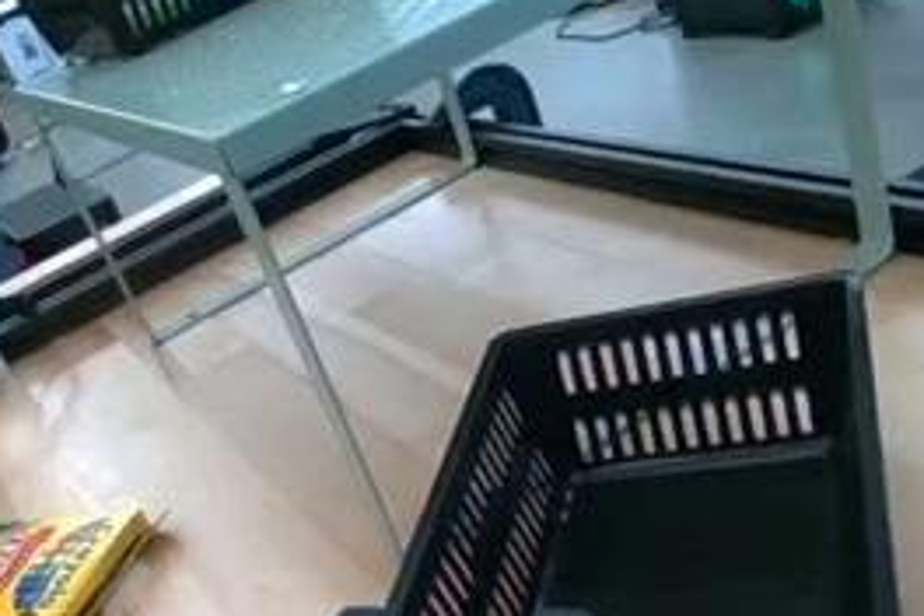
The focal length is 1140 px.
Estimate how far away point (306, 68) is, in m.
0.341
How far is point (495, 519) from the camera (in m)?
0.329
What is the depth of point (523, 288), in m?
0.528
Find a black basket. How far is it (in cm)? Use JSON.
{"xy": [659, 495], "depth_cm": 35.9}
